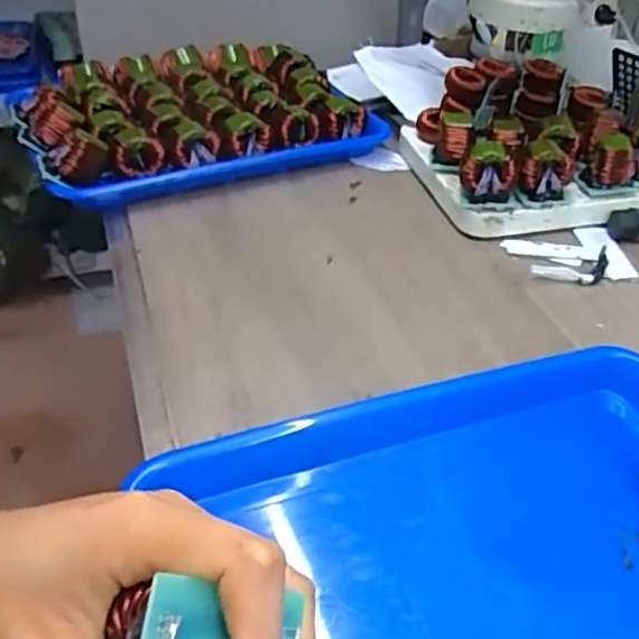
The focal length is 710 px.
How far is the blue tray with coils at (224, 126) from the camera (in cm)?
71.6
